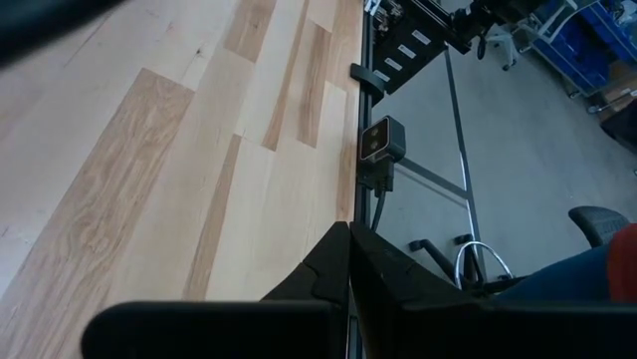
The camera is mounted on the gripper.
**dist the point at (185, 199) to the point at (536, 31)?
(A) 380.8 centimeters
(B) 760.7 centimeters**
A

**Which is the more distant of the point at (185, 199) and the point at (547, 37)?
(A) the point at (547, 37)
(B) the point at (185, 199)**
A

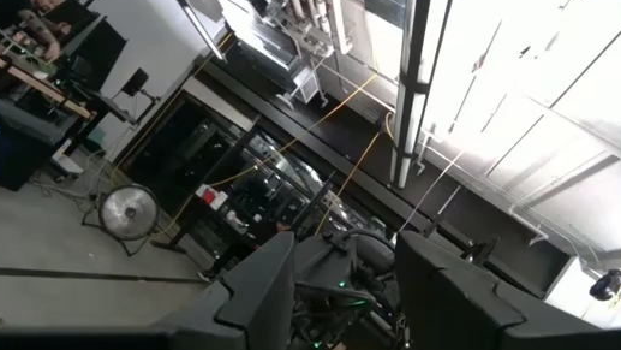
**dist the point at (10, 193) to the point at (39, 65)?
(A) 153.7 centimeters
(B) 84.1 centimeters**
B

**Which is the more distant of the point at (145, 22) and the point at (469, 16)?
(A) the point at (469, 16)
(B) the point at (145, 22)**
B

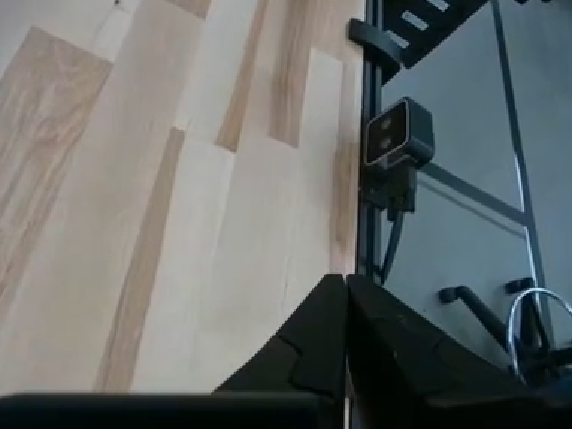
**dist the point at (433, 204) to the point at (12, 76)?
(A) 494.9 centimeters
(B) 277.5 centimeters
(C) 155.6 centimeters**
C

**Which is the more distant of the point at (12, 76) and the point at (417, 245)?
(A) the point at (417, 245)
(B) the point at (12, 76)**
A

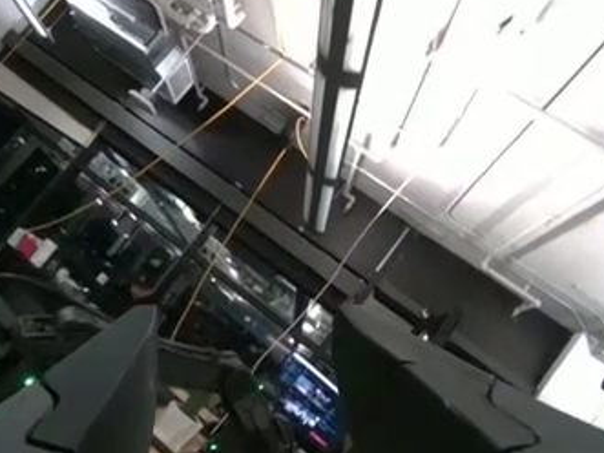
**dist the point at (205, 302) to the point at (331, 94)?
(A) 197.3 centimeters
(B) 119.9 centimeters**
A

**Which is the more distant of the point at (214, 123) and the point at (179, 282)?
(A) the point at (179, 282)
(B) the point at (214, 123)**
B

